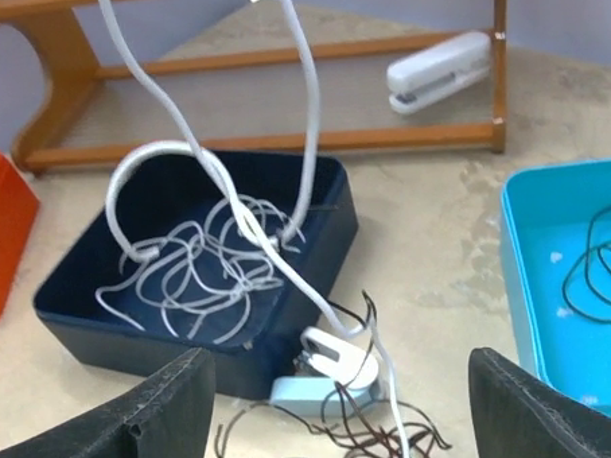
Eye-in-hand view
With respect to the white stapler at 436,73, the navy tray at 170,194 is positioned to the left in the frame.
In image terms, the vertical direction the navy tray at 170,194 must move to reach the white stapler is up.
